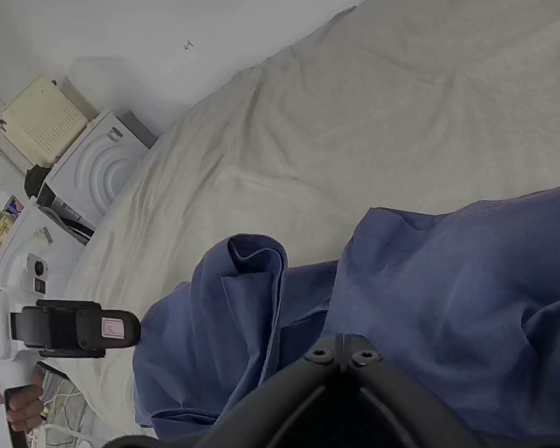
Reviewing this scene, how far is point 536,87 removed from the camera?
7.13 inches

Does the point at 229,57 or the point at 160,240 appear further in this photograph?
the point at 229,57

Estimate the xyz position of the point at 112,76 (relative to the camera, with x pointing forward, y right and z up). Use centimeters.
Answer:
(141.3, -97.5, 78.3)

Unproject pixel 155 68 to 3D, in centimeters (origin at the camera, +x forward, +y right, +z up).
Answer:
(131.5, -65.2, 74.9)

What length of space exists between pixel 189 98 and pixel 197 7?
1.575 feet

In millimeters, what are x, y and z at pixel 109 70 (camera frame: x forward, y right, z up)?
(1384, -984, 806)

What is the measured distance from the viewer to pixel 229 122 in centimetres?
68.0

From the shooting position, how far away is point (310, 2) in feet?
2.957

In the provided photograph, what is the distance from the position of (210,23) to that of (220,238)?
1106 mm

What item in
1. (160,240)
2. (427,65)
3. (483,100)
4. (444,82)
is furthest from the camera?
(160,240)

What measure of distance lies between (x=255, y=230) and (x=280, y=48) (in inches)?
40.21

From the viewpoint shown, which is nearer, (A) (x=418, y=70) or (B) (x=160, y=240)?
(A) (x=418, y=70)

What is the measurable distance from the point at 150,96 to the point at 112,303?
131.1cm

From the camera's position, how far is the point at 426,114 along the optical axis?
0.261m

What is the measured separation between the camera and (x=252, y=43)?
3.595 ft

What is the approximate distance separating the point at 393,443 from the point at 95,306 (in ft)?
0.855

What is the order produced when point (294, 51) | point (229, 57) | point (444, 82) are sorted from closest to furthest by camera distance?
1. point (444, 82)
2. point (294, 51)
3. point (229, 57)

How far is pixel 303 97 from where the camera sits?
0.485 meters

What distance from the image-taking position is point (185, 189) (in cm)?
58.5

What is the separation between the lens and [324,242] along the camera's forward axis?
0.861 feet

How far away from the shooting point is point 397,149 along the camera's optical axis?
26.5 centimetres

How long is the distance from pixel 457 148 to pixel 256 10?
3.625 ft

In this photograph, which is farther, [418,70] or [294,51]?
[294,51]
